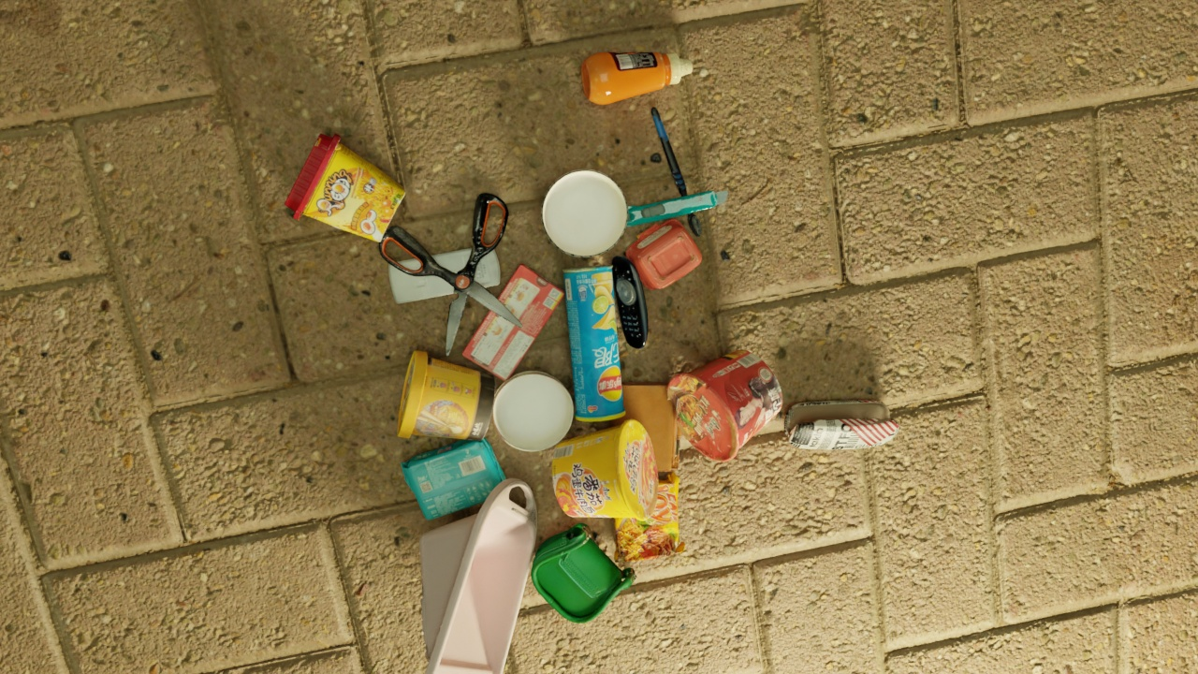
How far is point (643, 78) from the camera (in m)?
1.11
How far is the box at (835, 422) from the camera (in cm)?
127.7
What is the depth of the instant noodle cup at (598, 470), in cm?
118.5
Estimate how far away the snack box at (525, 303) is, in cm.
120.2
